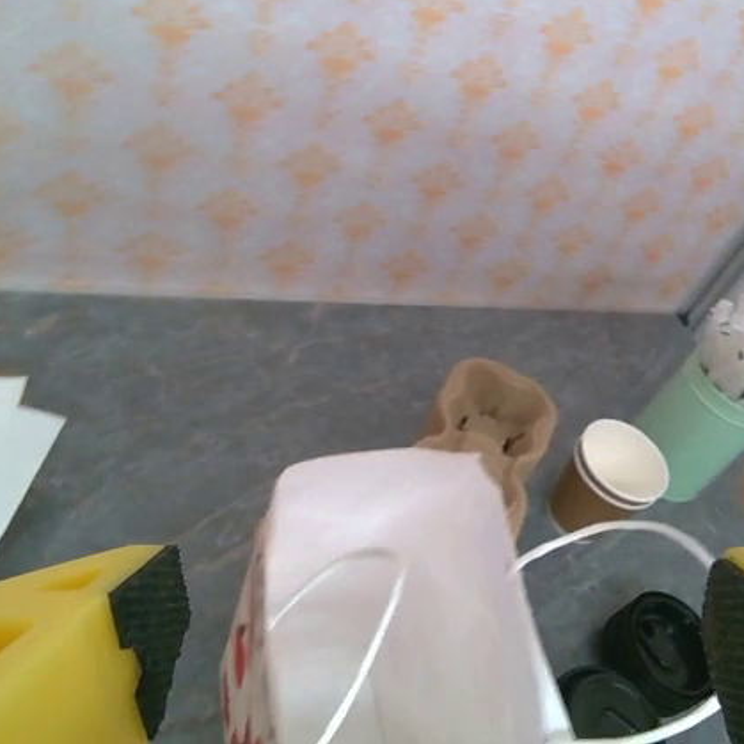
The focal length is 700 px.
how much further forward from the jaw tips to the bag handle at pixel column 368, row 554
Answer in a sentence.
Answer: The forward offset of the bag handle at pixel column 368, row 554 from the gripper's fingertips along the approach axis is 24.1 cm.
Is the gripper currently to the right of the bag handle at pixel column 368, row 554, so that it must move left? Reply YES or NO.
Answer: YES.
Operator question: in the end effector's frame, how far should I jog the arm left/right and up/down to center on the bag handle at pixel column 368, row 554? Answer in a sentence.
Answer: The alignment correction needed for the bag handle at pixel column 368, row 554 in the gripper frame is 4.5 cm left and 23.1 cm down.
